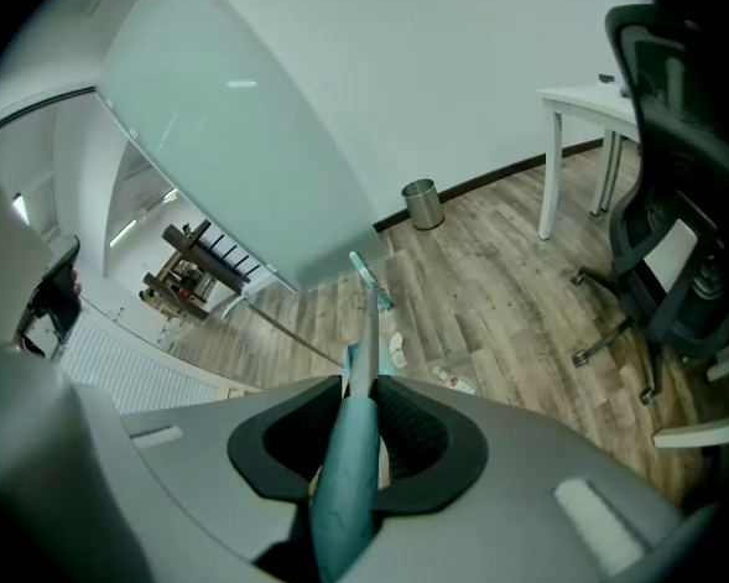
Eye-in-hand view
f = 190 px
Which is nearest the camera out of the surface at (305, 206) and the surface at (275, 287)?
It's the surface at (305, 206).

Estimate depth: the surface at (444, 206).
It's roughly 1339 mm from the lens.

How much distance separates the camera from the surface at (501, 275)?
It's 838 mm away.

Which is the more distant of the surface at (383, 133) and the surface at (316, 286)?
The farther one is the surface at (316, 286).

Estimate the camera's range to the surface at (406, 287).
Looks like 1093 mm.

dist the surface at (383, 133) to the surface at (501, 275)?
That's roughly 1123 mm.

